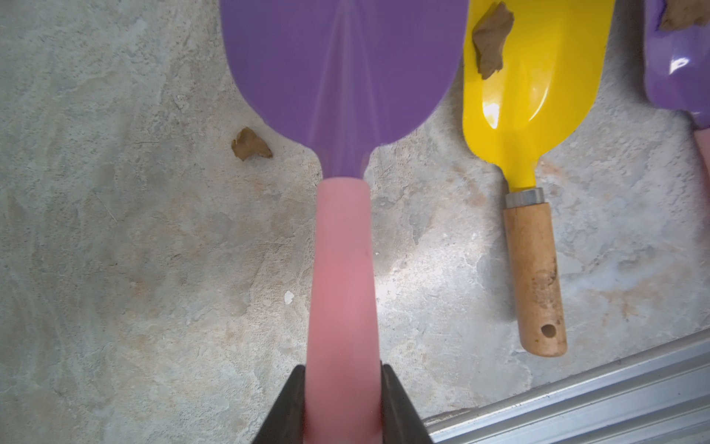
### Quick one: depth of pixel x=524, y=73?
13.1 centimeters

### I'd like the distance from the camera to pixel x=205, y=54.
14.5 centimeters

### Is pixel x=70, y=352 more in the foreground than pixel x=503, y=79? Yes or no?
No

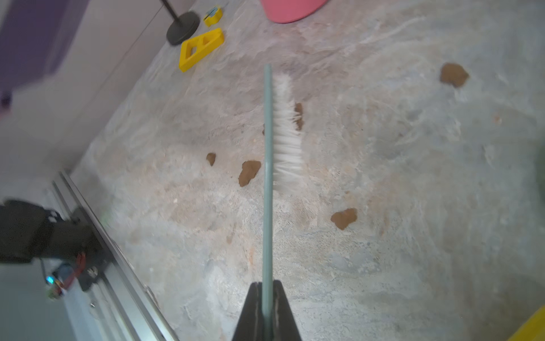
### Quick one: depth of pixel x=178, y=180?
36.7 centimeters

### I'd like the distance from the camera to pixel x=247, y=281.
24.8 centimeters

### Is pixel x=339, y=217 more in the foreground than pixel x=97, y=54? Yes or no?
Yes

